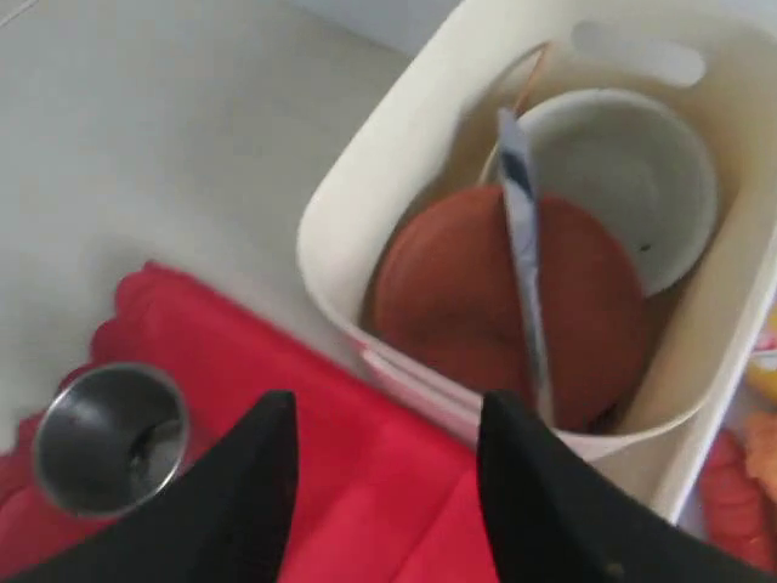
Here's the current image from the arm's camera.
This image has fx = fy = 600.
The distance from the fingertips to the brown plate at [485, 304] is 24 centimeters.
Measured at the fingertips, my distance to the metal knife is 23 centimeters.
To line up with the pale bowl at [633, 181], the gripper must shift right.
The pale bowl lies ahead of the gripper tips, along the gripper axis, by 26 centimeters.
